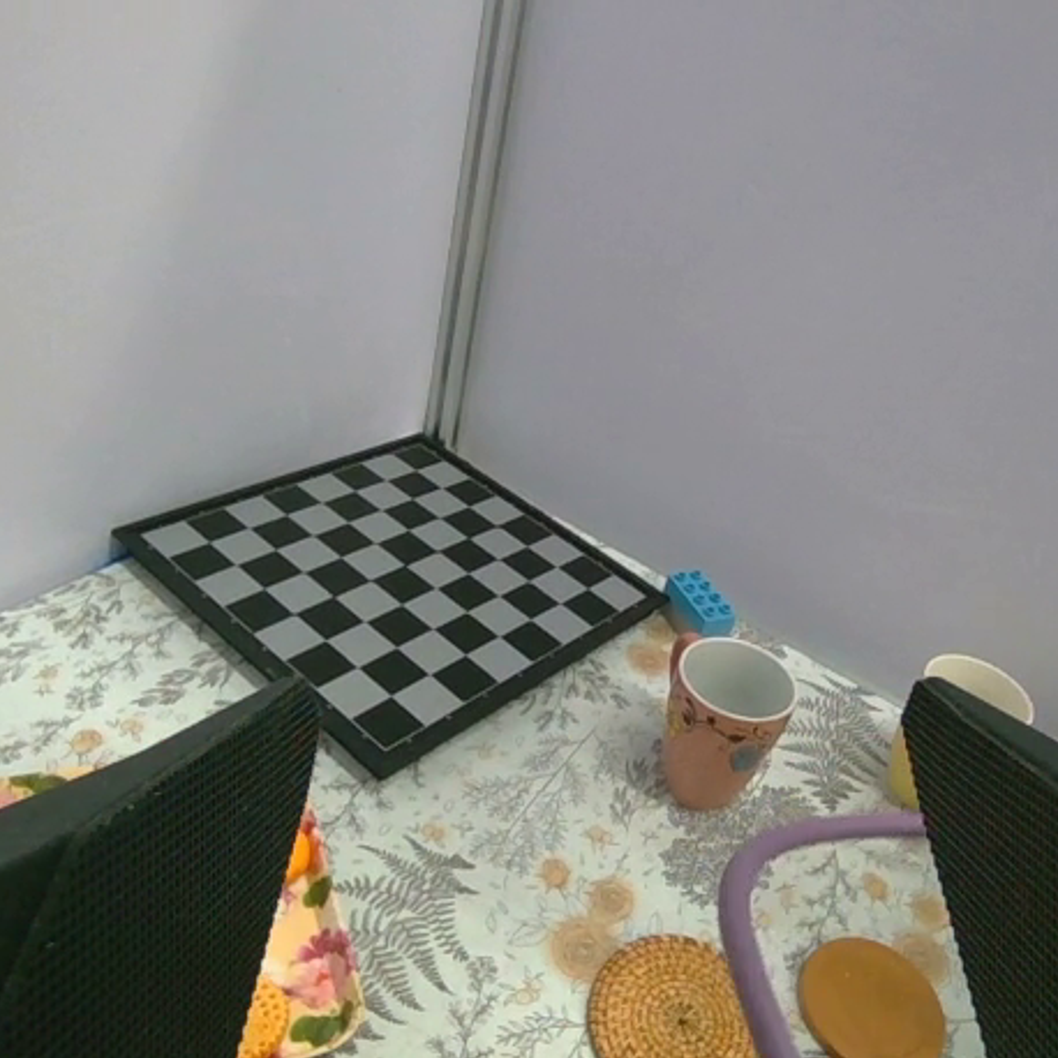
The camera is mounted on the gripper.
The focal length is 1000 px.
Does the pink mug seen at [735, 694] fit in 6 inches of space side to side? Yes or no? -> yes
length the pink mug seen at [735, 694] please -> That's around 0.114 meters.
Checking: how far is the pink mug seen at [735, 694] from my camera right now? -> I'd estimate 0.681 meters.
